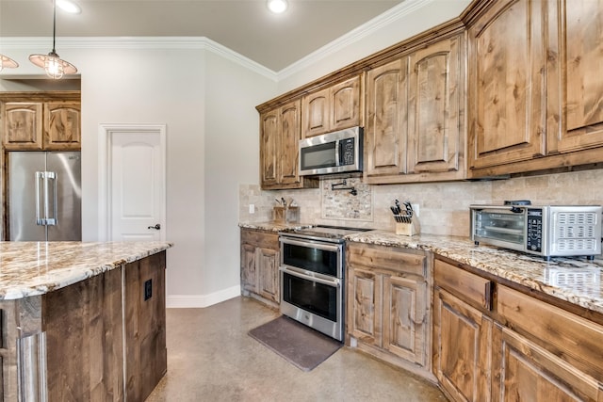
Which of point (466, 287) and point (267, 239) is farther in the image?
point (267, 239)

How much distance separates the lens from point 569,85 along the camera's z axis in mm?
1178

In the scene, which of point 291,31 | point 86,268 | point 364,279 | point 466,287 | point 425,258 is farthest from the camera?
point 291,31

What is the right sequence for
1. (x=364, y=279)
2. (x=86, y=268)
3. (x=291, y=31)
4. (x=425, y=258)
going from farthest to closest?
(x=291, y=31), (x=364, y=279), (x=425, y=258), (x=86, y=268)

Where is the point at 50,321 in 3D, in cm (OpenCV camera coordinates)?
(-96, 46, 95)

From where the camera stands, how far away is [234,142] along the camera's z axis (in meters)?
3.30

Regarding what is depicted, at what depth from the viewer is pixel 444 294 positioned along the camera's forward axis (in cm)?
158

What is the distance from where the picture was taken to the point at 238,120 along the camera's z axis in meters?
3.36

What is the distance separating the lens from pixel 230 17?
2562 millimetres

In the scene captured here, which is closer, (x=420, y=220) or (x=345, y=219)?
(x=420, y=220)

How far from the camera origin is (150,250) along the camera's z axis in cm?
150

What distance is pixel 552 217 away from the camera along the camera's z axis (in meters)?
1.17

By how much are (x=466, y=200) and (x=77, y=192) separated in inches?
170

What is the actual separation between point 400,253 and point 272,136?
7.47 feet

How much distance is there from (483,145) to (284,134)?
7.10 feet

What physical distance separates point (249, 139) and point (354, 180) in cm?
159

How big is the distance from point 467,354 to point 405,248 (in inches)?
27.0

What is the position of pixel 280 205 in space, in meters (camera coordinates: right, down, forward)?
(-0.31, 0.07, 3.60)

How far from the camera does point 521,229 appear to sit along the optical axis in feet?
4.38

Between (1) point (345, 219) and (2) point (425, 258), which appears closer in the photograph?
(2) point (425, 258)

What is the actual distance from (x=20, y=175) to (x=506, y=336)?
4.95m

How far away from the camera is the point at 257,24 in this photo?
267 cm

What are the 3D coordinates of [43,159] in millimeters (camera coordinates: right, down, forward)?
(-3253, -523, 3148)
